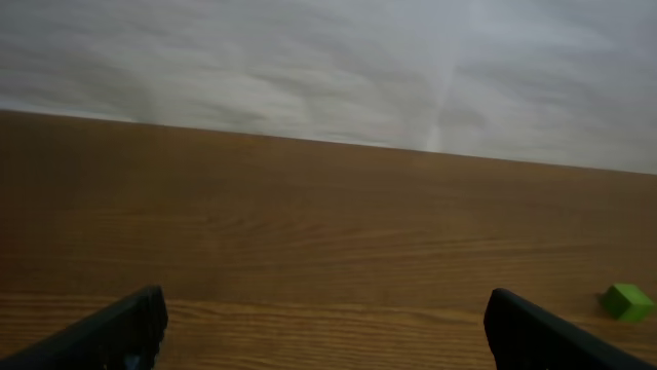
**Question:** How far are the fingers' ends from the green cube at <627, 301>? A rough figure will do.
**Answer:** approx 16 inches

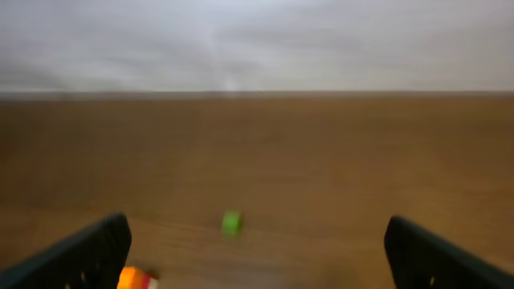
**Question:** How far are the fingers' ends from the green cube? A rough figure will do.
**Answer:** approx 15 inches

